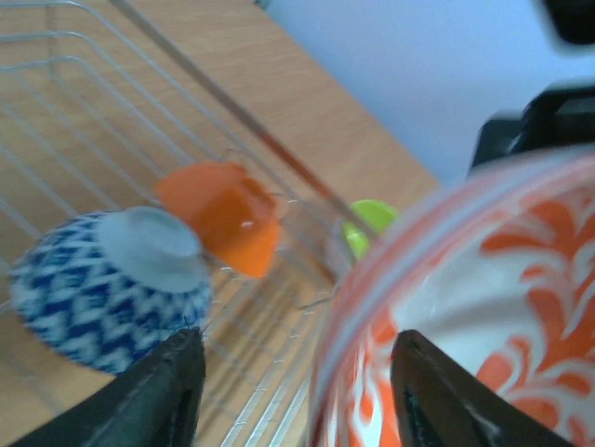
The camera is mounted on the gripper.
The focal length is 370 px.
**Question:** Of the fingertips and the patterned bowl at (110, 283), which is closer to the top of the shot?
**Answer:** The patterned bowl at (110, 283) is nearer the top of the shot than the fingertips.

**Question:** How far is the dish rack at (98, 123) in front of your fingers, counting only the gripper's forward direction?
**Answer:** About 31.8 centimetres, forward only.

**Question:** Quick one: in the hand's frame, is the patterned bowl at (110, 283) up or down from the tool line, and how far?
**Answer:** The gripper should go 3.5 centimetres down.

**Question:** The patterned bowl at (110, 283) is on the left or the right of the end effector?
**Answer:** left

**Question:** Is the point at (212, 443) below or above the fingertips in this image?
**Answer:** The point at (212, 443) appears below the fingertips in the image.

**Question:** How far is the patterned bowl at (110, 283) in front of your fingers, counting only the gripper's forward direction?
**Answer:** About 7.7 centimetres.

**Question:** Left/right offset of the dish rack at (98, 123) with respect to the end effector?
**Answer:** 21.5 centimetres to the left.

